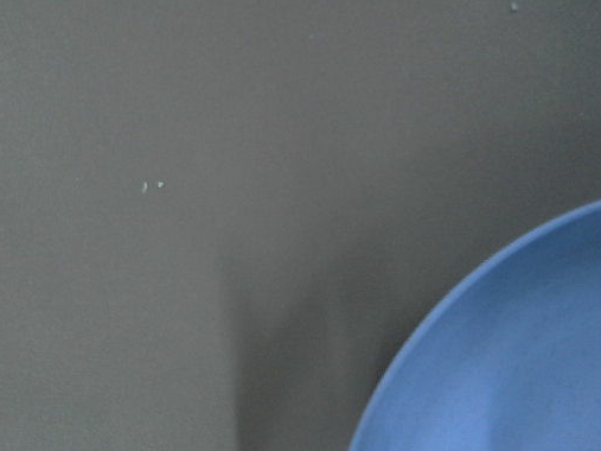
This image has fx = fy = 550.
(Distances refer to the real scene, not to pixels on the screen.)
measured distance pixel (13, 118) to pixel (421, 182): 13 centimeters
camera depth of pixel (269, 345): 18 centimeters
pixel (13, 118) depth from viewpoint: 18 centimeters
